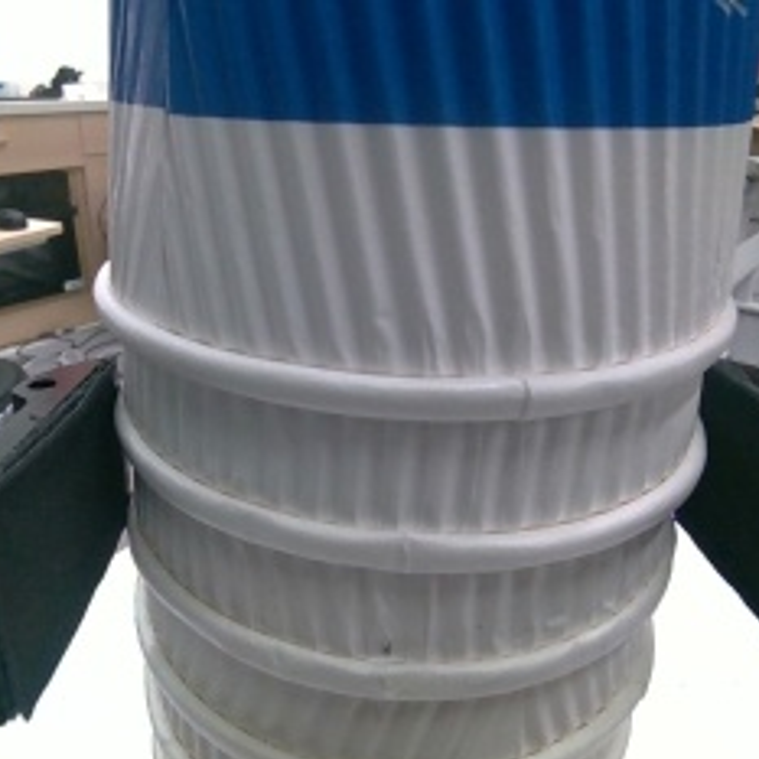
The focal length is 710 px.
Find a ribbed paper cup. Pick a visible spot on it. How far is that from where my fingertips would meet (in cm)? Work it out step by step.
Where the fingertips would meet: at (399, 436), depth ≈ 11.4 cm
Ribbed paper cup: at (431, 177), depth ≈ 5.5 cm
Ahead = object depth - fingertip depth = 5.5 - 11.4 = -5.9 cm
Right of the fingertips ≈ -0.2 cm
Down from the fingertips ≈ -2.4 cm
Distance = sqrt(ahead^2 + right^2 + down^2) = sqrt((-5.9)^2 + (-0.2)^2 + (-2.4)^2) = 6.4 cm
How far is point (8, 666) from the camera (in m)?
0.07
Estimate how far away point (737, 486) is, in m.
0.09
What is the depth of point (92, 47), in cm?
281.5
